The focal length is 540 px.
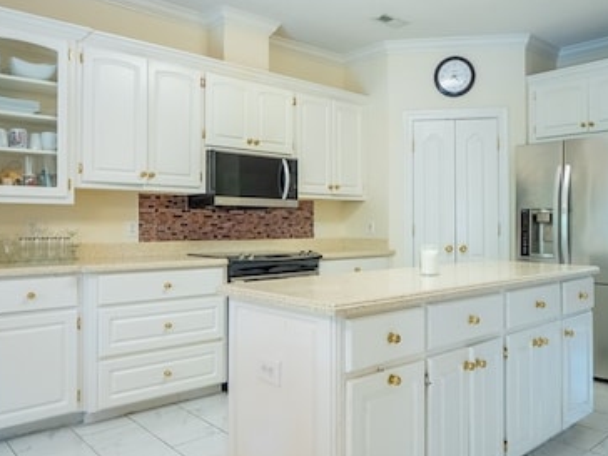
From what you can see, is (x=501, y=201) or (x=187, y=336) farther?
(x=501, y=201)

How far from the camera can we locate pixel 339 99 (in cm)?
459

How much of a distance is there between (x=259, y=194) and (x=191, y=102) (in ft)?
2.61

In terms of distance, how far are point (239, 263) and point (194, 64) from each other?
1.38 meters

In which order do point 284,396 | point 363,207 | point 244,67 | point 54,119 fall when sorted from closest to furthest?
1. point 284,396
2. point 54,119
3. point 244,67
4. point 363,207

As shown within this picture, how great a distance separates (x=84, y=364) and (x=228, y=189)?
1441 mm

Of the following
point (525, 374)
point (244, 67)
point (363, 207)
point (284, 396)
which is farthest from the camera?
point (363, 207)

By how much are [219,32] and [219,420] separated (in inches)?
106

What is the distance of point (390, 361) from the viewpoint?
1780 millimetres

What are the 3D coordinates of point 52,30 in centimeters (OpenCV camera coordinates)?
(-141, -111, 314)

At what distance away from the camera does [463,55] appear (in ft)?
14.8

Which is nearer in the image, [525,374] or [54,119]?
[525,374]

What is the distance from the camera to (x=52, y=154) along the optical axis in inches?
126

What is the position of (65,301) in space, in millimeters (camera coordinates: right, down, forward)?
(-1266, 393, 2984)

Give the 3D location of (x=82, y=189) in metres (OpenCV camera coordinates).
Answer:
(-1.39, -0.24, 3.51)

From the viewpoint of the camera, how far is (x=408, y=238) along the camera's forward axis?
180 inches

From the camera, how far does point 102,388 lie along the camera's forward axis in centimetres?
310

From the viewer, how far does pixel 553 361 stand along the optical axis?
252cm

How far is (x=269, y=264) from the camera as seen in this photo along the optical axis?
3.76 metres

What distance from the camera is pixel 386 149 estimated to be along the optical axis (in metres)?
4.63

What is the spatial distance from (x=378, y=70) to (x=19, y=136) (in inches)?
114

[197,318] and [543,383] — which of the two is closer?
[543,383]

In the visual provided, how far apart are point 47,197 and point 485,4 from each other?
10.2 ft
